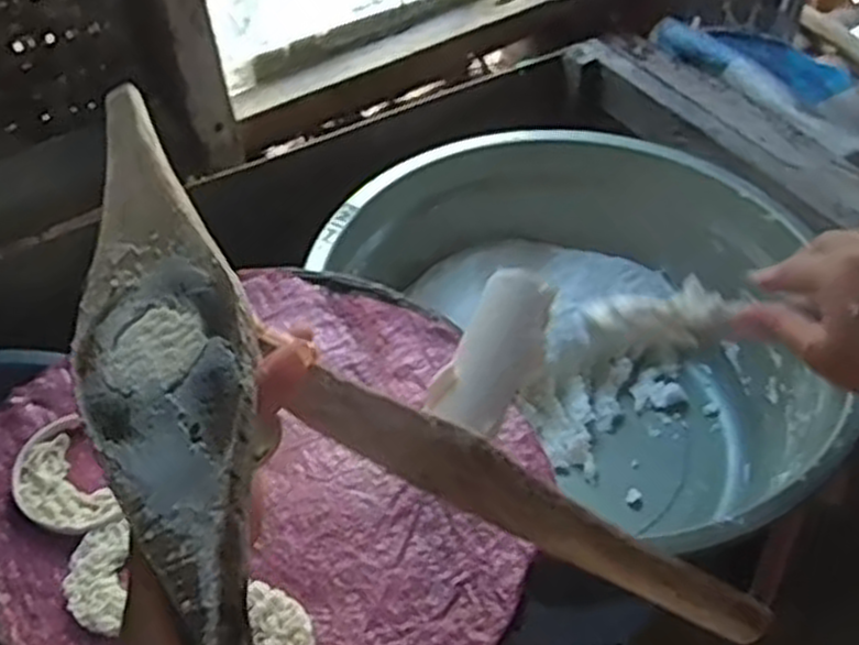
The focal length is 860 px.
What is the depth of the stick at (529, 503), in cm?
36.0
